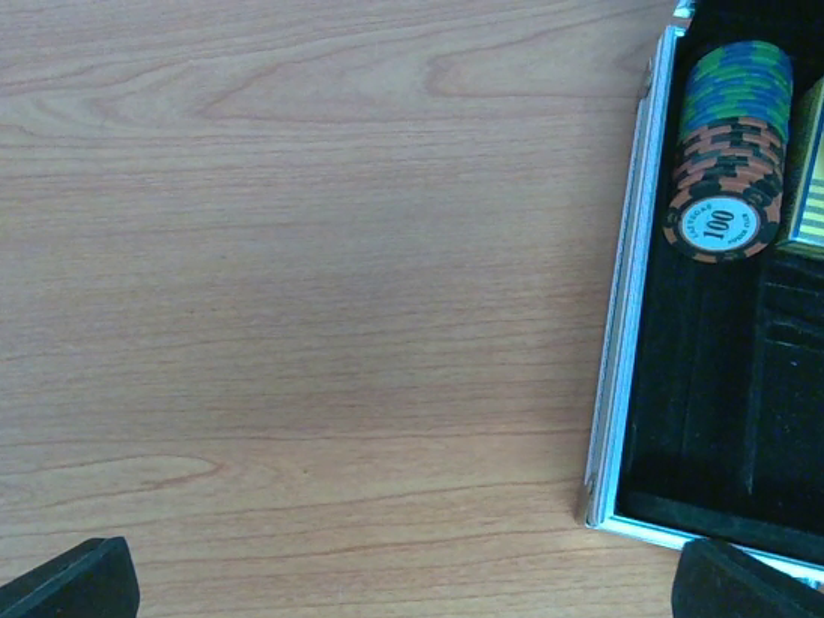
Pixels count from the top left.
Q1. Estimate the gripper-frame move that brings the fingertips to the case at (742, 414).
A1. Right: 12.6 centimeters, down: 3.7 centimeters, forward: 11.9 centimeters

